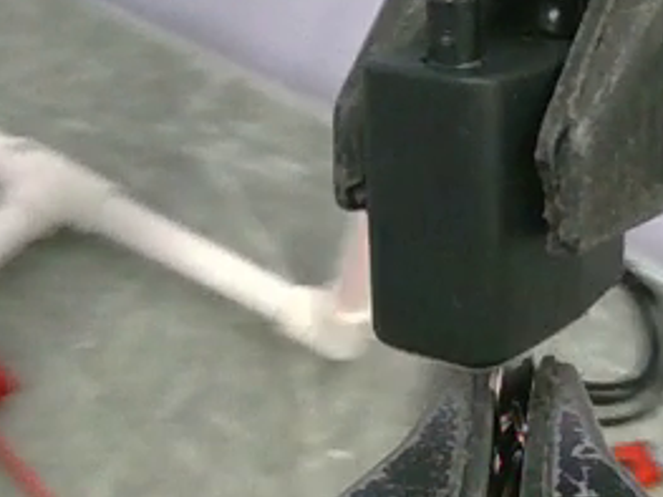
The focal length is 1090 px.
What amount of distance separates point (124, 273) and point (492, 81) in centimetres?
60.0

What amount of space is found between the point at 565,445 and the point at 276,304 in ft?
1.836

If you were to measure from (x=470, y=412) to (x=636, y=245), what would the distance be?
2.513 ft

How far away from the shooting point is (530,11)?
11.8cm

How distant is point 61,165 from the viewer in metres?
0.690

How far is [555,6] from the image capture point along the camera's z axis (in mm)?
115

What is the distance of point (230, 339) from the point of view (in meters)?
0.668

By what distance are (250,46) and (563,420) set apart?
31.44 inches

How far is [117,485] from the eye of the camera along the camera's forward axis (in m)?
0.588

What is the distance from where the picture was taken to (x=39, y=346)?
25.13 inches

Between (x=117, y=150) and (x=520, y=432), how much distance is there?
667 millimetres

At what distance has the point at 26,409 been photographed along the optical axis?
609 millimetres

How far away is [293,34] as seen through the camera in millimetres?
863

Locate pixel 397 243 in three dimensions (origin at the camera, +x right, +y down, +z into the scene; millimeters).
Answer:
(7, -1, 111)

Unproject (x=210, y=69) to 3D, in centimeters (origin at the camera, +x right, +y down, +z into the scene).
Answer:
(-8.3, -13.1, 83.7)

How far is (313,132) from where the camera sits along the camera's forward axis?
813 millimetres

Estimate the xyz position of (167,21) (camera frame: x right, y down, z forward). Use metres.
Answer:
(-0.122, -0.178, 0.902)
